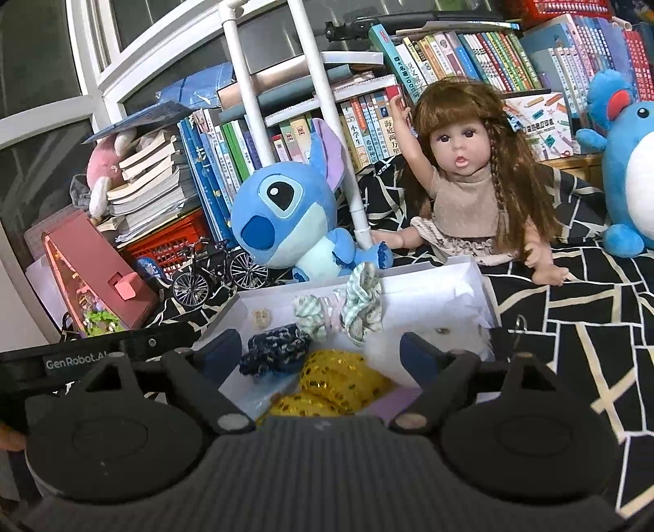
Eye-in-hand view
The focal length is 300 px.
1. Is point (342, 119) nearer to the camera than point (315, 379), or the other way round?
point (315, 379)
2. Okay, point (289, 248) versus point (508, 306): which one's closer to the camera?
point (508, 306)
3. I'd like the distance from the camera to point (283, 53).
0.578 m
